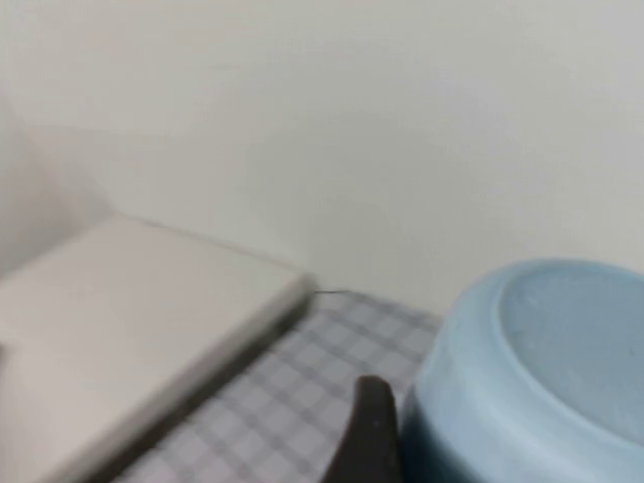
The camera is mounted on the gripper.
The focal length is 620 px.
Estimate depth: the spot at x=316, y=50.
approx. 53.5 cm
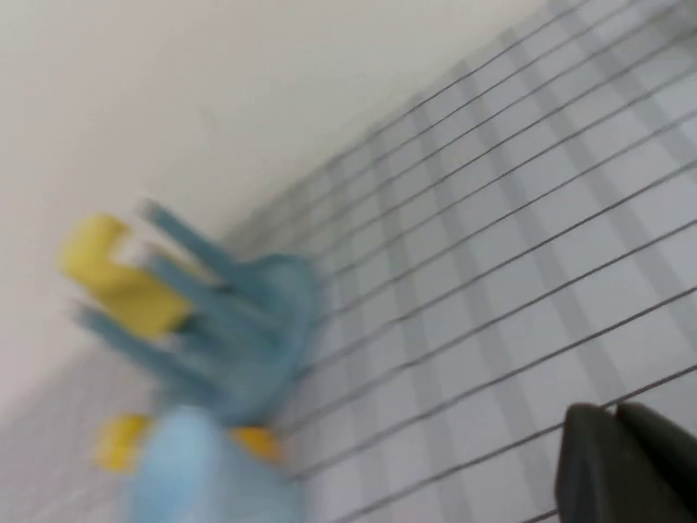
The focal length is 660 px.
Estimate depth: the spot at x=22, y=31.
approx. 47.5 cm
